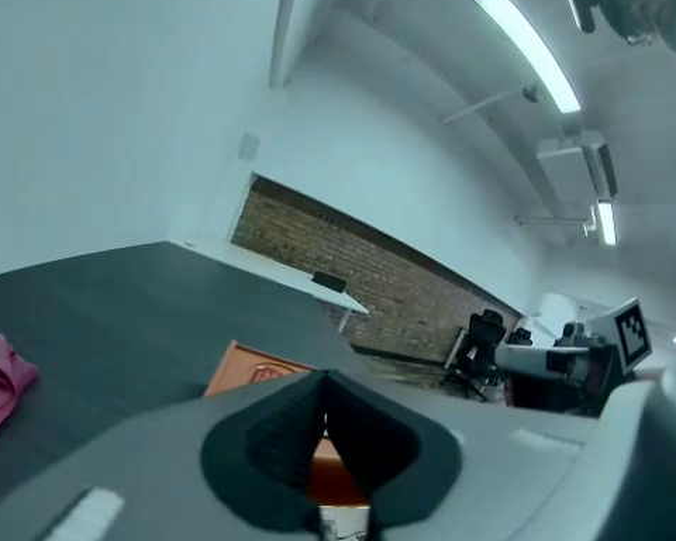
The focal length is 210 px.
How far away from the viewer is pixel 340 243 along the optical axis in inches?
81.41

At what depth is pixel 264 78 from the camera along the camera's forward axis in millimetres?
1084

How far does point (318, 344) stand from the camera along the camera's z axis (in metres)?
0.542

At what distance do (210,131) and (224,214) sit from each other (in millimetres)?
778

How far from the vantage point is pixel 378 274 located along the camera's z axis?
227.3 cm

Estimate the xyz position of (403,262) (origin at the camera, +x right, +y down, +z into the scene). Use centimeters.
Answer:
(73.6, -8.7, 235.9)

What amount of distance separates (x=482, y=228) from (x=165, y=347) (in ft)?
10.677

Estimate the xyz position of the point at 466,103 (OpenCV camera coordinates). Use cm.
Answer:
(135.7, -171.1, 170.2)

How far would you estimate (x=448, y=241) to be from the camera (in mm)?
2387

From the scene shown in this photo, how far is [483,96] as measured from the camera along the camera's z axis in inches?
63.37

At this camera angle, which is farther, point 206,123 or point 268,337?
point 206,123

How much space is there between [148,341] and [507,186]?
12.990 ft

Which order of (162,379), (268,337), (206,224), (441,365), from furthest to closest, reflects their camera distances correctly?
(441,365), (206,224), (268,337), (162,379)

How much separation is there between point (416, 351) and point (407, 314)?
0.606m

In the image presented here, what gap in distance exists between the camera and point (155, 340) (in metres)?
0.262

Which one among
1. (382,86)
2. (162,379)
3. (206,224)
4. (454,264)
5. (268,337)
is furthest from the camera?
(454,264)

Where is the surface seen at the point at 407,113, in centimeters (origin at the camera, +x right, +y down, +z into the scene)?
(75.7, -165.2, 191.4)

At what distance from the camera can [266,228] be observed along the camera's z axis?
5.943ft

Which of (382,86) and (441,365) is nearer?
(382,86)

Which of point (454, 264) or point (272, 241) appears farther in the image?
point (454, 264)

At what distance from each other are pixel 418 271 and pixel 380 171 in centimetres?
121.8

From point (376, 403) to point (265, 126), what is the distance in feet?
6.329

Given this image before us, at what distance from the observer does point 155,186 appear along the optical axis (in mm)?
577
